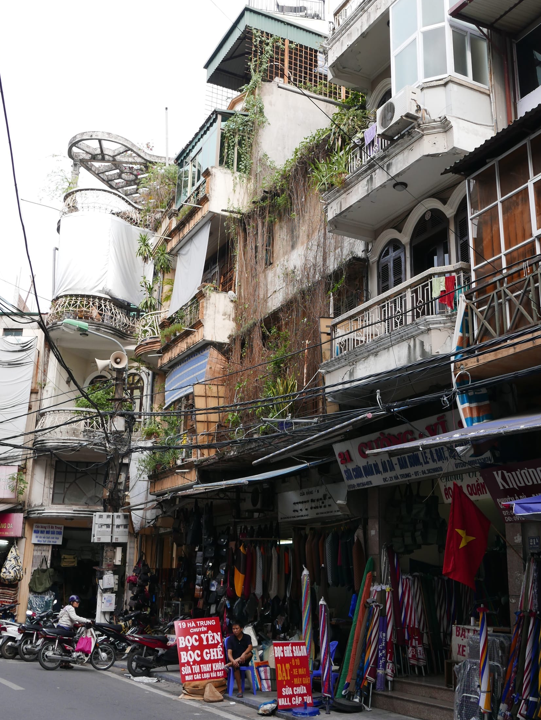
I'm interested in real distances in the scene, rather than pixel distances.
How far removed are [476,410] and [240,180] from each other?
1254 centimetres

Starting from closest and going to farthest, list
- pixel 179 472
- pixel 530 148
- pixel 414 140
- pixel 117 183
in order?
pixel 530 148
pixel 414 140
pixel 179 472
pixel 117 183

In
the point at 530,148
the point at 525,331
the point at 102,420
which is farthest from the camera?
the point at 102,420

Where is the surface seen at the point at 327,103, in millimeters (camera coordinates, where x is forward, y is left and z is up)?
(20837, -1699, 7691)

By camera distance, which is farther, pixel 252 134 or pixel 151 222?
pixel 151 222

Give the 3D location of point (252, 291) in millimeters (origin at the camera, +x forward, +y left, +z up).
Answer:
(18543, 471, 1826)

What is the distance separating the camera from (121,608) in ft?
73.0

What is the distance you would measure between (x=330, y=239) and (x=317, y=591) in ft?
24.8

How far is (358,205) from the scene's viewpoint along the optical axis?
42.4 ft

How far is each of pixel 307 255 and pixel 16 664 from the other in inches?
444

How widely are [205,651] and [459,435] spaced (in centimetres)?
661

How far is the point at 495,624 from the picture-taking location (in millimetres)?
10108

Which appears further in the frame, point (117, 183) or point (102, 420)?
point (117, 183)

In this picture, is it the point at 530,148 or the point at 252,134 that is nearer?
the point at 530,148

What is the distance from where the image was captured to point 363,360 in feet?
39.4

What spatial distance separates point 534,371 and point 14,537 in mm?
22833

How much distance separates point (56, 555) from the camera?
2776 cm

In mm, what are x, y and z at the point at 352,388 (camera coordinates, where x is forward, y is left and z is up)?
(11734, -1373, -483)

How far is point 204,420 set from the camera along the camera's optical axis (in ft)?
58.1

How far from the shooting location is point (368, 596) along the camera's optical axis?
37.7ft

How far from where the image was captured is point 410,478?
1151 cm

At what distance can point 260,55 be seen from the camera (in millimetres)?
21989

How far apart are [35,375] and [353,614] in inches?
802
